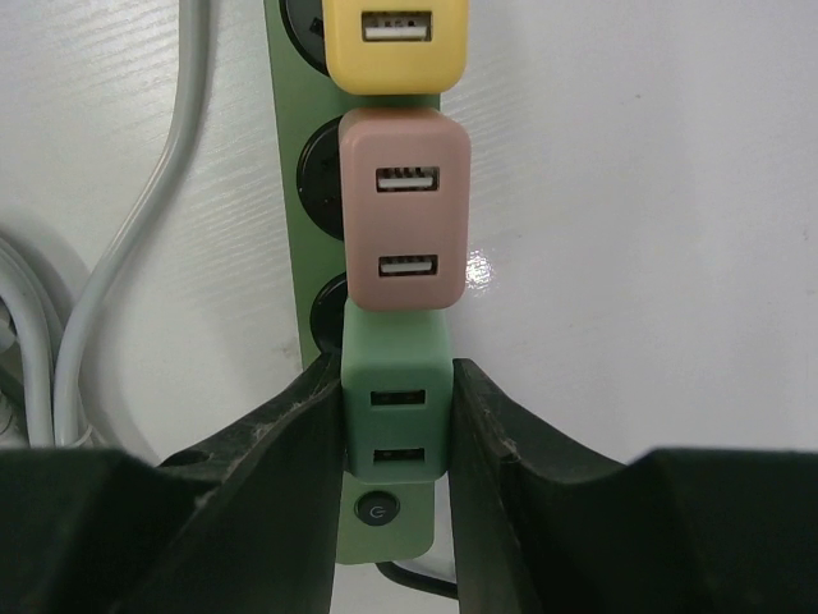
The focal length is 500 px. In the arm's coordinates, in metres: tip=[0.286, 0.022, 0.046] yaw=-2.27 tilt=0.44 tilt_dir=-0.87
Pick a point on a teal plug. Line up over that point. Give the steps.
Teal plug: at (396, 358)
Where the gripper would land: (397, 365)
Offset right in the picture ≈ -0.002 m
Offset up in the picture ≈ 0.021 m
Picture right, in the arm's axes = (cos(yaw), sin(yaw)) = (cos(-2.27), sin(-2.27)) = (-0.644, -0.765)
Picture up, in the arm's axes = (-sin(yaw), cos(yaw)) = (0.765, -0.644)
Move = offset right × picture right + offset up × picture up = -0.002 × (-0.644, -0.765) + 0.021 × (0.765, -0.644) = (0.017, -0.012) m
Target = tip + move = (0.286, 0.022) + (0.017, -0.012) = (0.303, 0.010) m
Length of the move = √(0.017² + (-0.012)²) = 0.021 m
Lined up before the move (within 0.02 m)? 0.021 ≥ 0.02, so no
